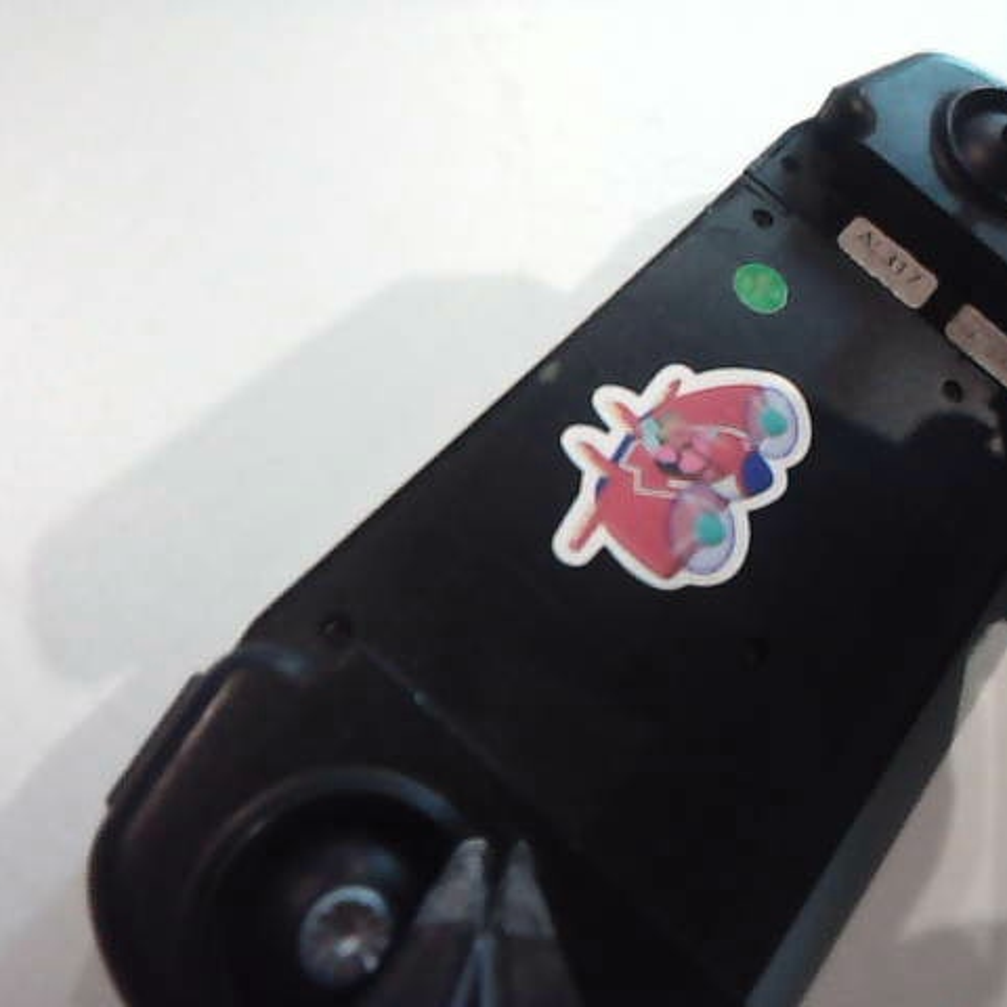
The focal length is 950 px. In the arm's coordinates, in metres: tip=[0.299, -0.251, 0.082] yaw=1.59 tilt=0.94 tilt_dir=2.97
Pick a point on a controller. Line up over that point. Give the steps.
Controller: pixel (561, 743)
Going straight down, the gripper lands at: (429, 896)
Error right in the image ≈ 0.011 m
Error up in the image ≈ 0.019 m
Image right, in the arm's axes = (cos(yaw), sin(yaw)) = (cos(1.59), sin(1.59)) = (-0.019, 1.000)
Image up, in the arm's axes = (-sin(yaw), cos(yaw)) = (-1.000, -0.019)
Move = error right × image right + error up × image up = 0.011 × (-0.019, 1.000) + 0.019 × (-1.000, -0.019) = (-0.019, 0.011) m
New position = tip + move = (0.299, -0.251) + (-0.019, 0.011) = (0.280, -0.240) m
Distance to move = √((-0.019)² + 0.011²) = 0.022 m
Already lined up (within 0.02 m)? 0.022 ≥ 0.02, so no
